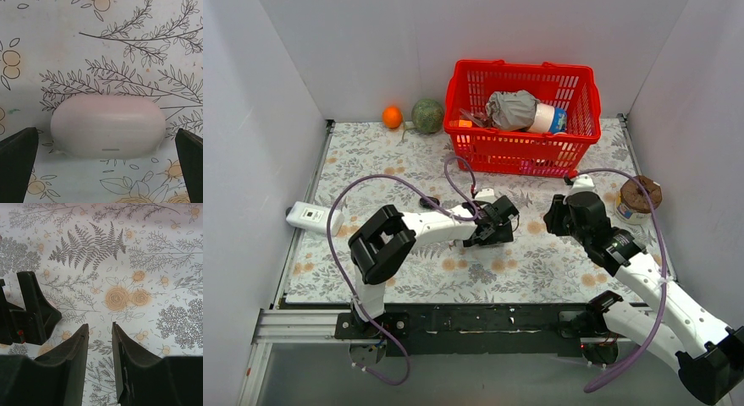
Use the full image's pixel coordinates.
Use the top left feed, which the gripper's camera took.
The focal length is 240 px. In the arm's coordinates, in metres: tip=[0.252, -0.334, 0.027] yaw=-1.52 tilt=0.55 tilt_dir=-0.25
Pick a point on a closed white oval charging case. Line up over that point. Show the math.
Closed white oval charging case: at (107, 125)
Where the gripper would land: (106, 134)
Error right in the image: about -0.002 m
Error up in the image: about 0.014 m
Image right, in the arm's axes = (cos(yaw), sin(yaw)) = (cos(-1.52), sin(-1.52)) = (0.051, -0.999)
Image up, in the arm's axes = (-sin(yaw), cos(yaw)) = (0.999, 0.051)
Move = error right * image right + error up * image up = -0.002 * (0.051, -0.999) + 0.014 * (0.999, 0.051) = (0.014, 0.003) m
New position = tip + move = (0.252, -0.334) + (0.014, 0.003) = (0.266, -0.331) m
Distance to move = sqrt(0.014^2 + 0.003^2) = 0.014 m
Already lined up (within 0.02 m)? 0.014 < 0.02, so yes
